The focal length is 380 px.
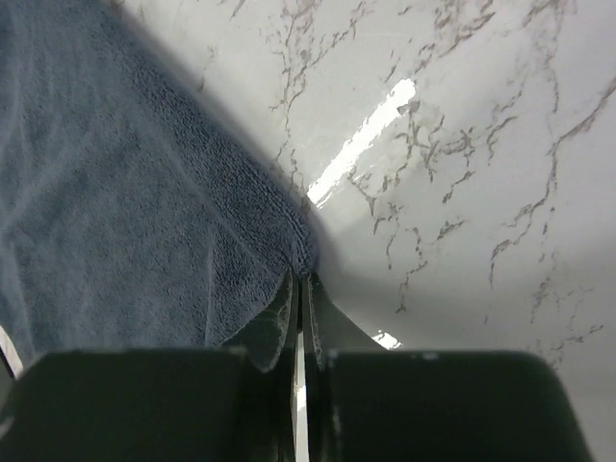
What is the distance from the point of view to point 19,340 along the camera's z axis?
315 millimetres

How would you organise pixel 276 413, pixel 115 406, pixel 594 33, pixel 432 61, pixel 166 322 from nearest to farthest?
pixel 115 406, pixel 276 413, pixel 594 33, pixel 432 61, pixel 166 322

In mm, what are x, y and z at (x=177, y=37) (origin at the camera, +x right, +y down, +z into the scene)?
(-59, -89, 169)

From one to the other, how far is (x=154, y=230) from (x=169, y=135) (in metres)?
0.05

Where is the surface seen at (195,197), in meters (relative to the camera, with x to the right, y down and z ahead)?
(-0.052, -0.016, 0.176)

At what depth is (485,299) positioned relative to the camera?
0.383 ft

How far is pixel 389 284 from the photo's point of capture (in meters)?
0.13

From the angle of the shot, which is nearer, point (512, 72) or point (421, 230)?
point (512, 72)

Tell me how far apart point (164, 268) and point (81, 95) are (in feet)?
0.36

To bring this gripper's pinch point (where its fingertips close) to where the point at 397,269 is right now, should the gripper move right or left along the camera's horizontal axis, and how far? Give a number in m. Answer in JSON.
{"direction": "right", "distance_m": 0.034}

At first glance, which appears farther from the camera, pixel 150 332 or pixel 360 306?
pixel 150 332

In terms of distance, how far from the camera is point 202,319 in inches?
7.44

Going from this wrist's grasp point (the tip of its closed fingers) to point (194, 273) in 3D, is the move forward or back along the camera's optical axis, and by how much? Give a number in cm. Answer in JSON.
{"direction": "forward", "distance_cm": 3.8}

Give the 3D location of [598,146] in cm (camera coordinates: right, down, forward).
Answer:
(7.4, -2.2, 9.4)

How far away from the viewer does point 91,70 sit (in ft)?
0.66

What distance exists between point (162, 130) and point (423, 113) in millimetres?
122

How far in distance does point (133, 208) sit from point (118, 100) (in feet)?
0.19

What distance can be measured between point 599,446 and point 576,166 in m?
0.08

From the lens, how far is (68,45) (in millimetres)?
206

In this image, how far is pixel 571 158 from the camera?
0.320 feet

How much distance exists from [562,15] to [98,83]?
0.679 feet

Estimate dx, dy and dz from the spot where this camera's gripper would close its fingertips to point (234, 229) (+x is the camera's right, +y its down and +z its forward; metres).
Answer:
(-0.030, -0.022, 0.016)

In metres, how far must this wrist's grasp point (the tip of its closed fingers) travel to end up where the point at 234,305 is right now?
0.04

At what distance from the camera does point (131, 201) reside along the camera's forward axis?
20.6cm

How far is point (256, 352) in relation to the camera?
77mm

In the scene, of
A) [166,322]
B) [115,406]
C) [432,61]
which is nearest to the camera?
[115,406]

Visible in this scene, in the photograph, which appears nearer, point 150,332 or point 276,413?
point 276,413
